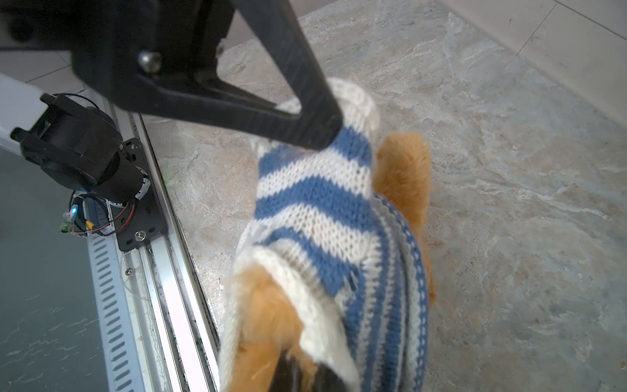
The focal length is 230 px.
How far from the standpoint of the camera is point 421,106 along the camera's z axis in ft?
1.459

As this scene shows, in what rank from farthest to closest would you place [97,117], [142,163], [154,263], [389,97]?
[389,97], [142,163], [154,263], [97,117]

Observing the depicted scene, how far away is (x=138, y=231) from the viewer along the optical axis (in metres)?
0.334

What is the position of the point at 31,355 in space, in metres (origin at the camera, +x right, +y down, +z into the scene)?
(-0.374, 0.197, 0.266)

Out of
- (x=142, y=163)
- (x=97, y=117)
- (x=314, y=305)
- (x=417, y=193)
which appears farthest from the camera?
(x=142, y=163)

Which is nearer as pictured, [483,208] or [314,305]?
[314,305]

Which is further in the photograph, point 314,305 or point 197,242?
point 197,242

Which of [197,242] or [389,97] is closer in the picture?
[197,242]

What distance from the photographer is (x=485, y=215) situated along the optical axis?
0.351 m

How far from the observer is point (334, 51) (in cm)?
51.8

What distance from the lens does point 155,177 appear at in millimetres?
385

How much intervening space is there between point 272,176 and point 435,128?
16.10 inches

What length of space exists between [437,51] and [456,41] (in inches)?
2.06

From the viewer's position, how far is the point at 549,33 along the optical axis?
1.554ft

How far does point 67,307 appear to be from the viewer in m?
0.292

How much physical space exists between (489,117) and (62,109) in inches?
24.32

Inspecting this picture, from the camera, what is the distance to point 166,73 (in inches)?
3.10

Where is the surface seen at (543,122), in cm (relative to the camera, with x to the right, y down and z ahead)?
(39.2, -11.5, 42.3)

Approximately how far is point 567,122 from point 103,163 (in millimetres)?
723

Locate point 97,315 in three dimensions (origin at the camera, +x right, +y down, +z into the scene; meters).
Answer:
(-0.300, 0.155, 0.288)

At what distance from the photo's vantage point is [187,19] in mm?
75

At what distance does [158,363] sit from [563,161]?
2.144 feet
